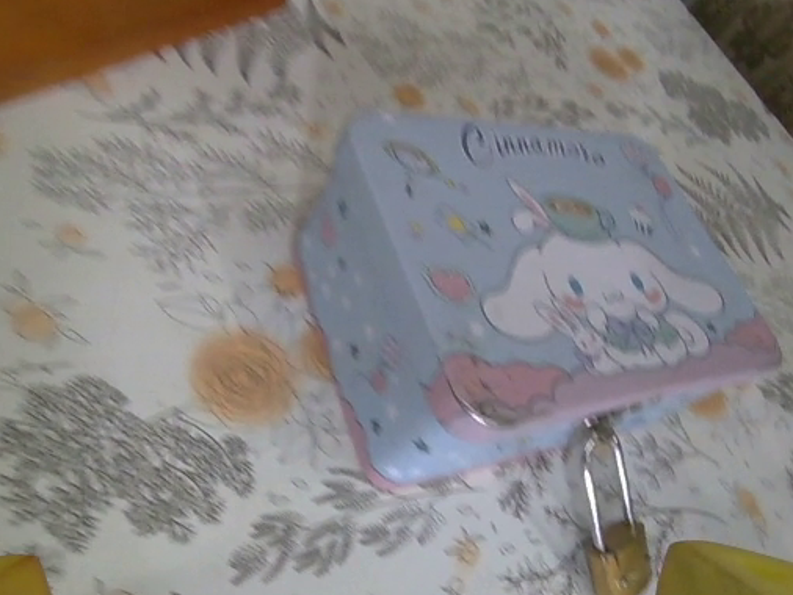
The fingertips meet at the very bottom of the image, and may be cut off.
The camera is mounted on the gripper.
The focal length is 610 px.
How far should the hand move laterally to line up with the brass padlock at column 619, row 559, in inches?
right 4
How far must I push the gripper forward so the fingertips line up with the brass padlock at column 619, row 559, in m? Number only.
0.11
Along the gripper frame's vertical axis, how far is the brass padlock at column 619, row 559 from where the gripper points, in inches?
down 4
